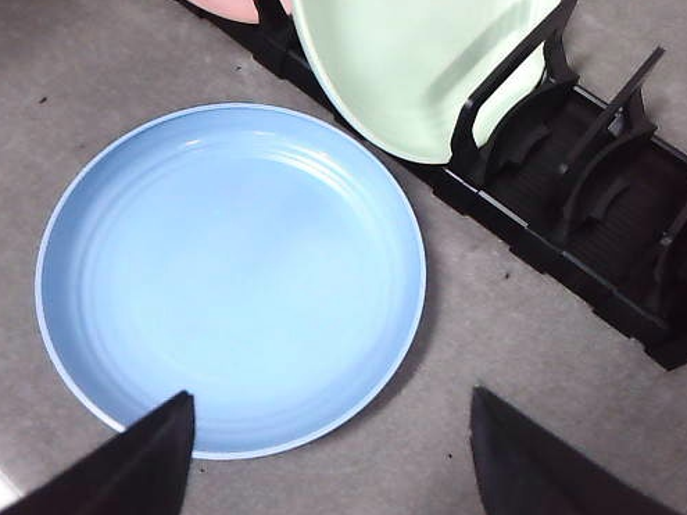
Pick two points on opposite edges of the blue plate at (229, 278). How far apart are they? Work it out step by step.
True size ≈ 19.9 cm
Edges: (52, 214), (409, 344)
Size in pixels = √((409 − 52)² + (344 − 214)²) = 380 px
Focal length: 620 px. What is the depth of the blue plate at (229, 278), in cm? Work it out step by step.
Distance from the camera = focal length × true size / size in pixels = 620 × 19.9 / 380 = 32.5 cm
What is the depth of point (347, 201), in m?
0.365
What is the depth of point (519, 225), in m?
0.349
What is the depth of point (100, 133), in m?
0.384
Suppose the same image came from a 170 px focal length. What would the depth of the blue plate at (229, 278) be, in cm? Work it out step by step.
Distance from the camera = focal length × true size / size in pixels = 170 × 19.9 / 380 = 8.9 cm
